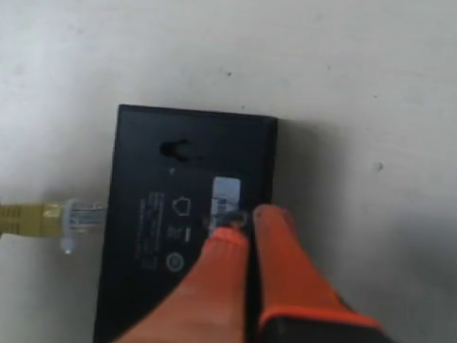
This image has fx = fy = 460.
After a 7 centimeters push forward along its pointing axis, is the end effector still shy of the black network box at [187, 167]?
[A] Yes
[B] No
[B]
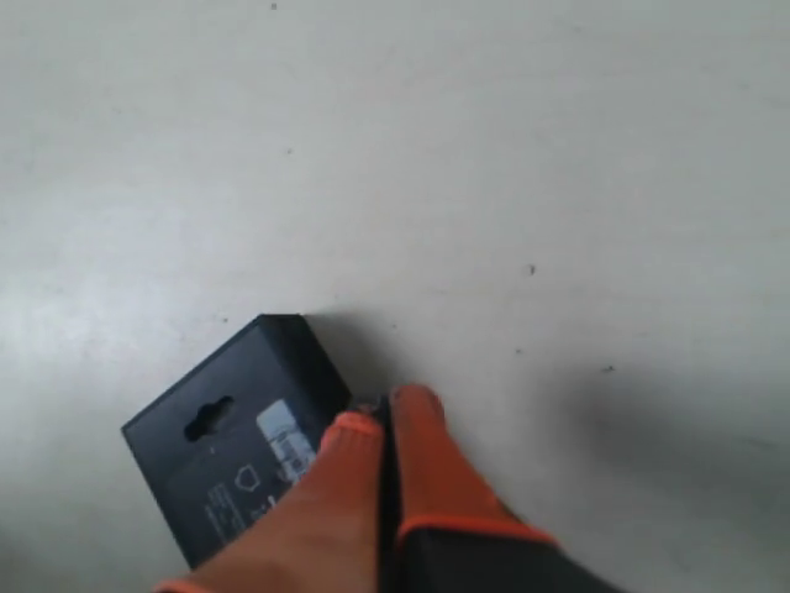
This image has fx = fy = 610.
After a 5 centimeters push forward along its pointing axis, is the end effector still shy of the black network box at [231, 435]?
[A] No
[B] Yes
[A]
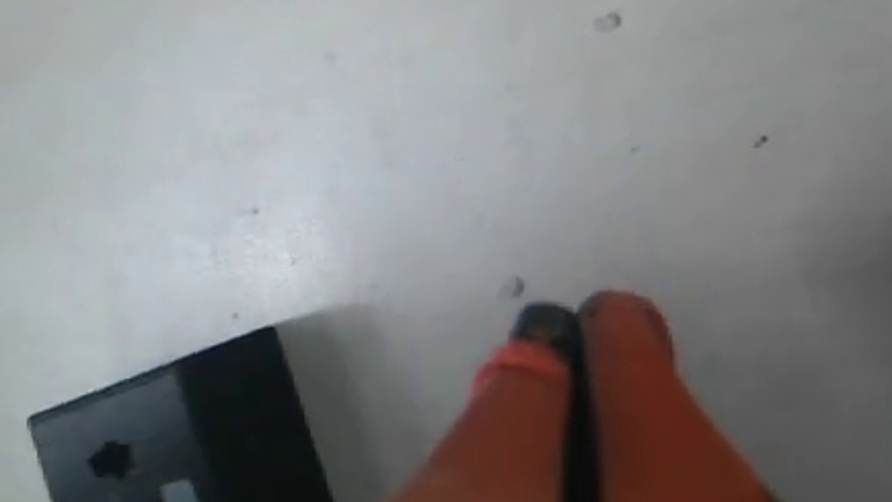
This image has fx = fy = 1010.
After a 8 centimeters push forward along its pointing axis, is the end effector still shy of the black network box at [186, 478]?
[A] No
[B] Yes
[A]
